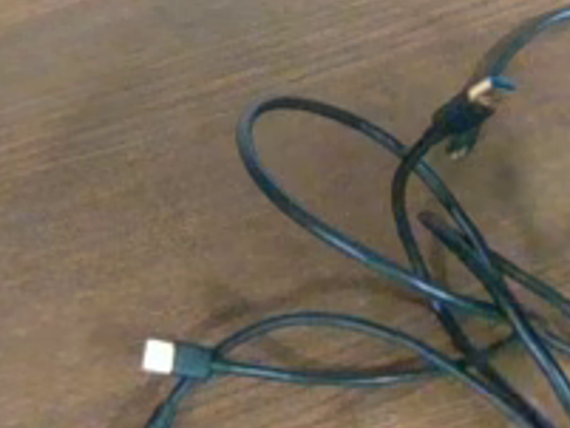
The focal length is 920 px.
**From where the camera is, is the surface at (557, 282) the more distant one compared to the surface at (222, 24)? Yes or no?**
no

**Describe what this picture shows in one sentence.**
Dark cables with connectors on their ends lie looped and crossed over each other on a brown, wood-grained surface.

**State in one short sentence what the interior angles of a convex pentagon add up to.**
They add up to 540 degrees.

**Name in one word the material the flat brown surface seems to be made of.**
wood

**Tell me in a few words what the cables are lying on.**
a brown wooden surface

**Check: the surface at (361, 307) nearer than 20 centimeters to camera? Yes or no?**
no

